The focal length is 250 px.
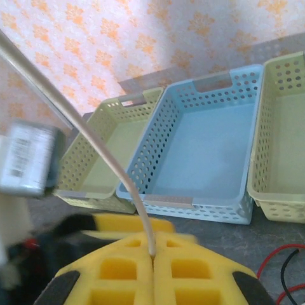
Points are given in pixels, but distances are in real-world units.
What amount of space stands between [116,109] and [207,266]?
0.635m

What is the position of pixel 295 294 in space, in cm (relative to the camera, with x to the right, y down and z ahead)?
(16.4, 16.2, 28.0)

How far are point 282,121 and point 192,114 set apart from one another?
20.0cm

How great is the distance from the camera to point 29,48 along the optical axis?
2.426 ft

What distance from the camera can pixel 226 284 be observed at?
5.8 cm

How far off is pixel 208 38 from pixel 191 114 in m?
0.168

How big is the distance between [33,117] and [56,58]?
0.214m

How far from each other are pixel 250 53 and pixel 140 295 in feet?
1.848

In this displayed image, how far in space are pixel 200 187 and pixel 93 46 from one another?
1.536 ft

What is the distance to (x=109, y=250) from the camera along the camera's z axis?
7.5 cm

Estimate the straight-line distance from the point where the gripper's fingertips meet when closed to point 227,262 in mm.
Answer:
32

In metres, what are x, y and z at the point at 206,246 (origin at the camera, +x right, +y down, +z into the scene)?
(0.080, 0.140, 0.366)

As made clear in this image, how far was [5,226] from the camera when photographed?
0.134 metres

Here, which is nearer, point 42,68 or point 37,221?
point 37,221

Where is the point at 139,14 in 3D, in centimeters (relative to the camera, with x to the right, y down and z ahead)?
(-2.9, -30.4, 54.0)

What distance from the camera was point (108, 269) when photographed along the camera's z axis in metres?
0.071

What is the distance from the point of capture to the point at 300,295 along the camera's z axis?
277 millimetres

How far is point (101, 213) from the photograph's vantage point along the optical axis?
517mm

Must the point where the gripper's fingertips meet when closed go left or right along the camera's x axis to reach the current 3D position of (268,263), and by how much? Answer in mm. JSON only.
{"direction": "right", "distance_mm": 146}

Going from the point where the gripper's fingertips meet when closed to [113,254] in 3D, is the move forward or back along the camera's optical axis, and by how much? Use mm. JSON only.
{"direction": "back", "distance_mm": 21}

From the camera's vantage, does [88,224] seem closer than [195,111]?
Yes

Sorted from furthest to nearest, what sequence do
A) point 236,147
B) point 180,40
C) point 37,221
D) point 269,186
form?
point 37,221
point 180,40
point 236,147
point 269,186

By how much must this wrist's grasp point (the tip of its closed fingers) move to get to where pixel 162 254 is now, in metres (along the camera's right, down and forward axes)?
(0.001, -0.005, -0.022)

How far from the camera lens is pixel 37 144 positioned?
0.137 metres

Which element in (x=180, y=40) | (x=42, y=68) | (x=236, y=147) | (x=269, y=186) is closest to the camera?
(x=269, y=186)

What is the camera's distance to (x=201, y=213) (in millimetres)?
372

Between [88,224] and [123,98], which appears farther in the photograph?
[123,98]
